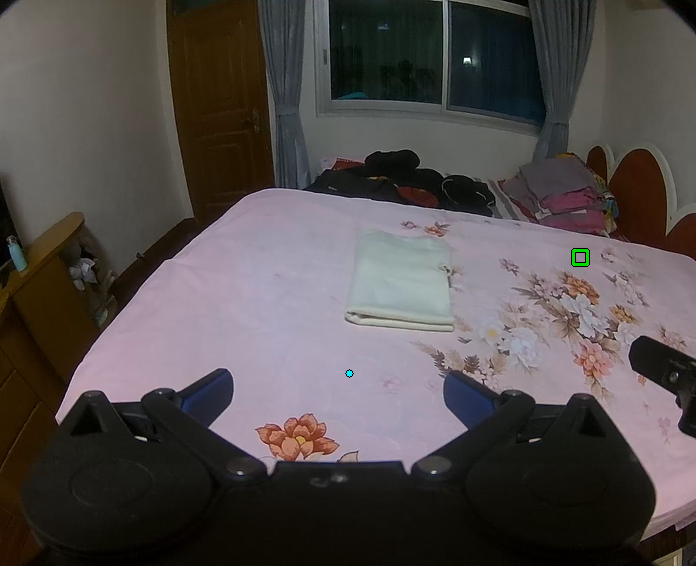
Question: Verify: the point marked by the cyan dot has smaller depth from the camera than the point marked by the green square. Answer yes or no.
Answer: yes

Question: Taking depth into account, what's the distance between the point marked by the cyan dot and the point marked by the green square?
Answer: roughly 74.9 centimetres

